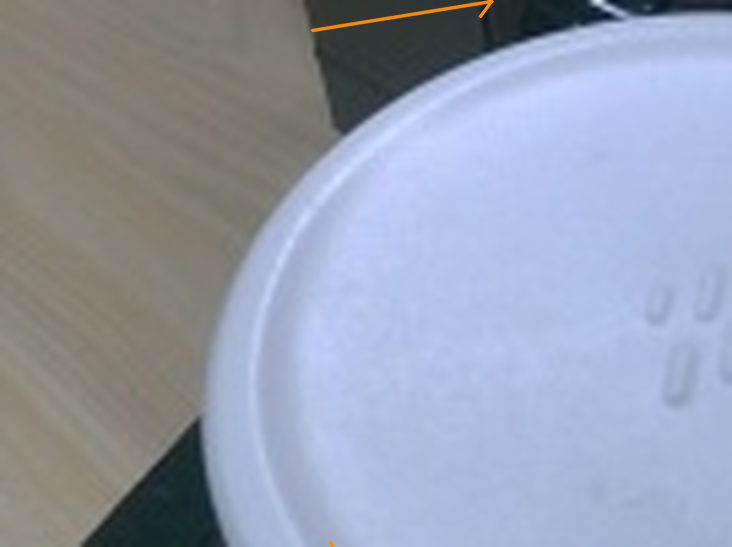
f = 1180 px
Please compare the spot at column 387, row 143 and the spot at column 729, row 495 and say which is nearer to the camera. the spot at column 729, row 495
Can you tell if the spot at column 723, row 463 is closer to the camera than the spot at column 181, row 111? yes
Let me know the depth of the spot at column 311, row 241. 8.3 cm
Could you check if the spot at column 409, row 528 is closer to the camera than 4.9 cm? no
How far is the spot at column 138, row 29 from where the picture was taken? 33.8 cm
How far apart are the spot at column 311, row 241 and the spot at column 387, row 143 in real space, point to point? 1.0 cm
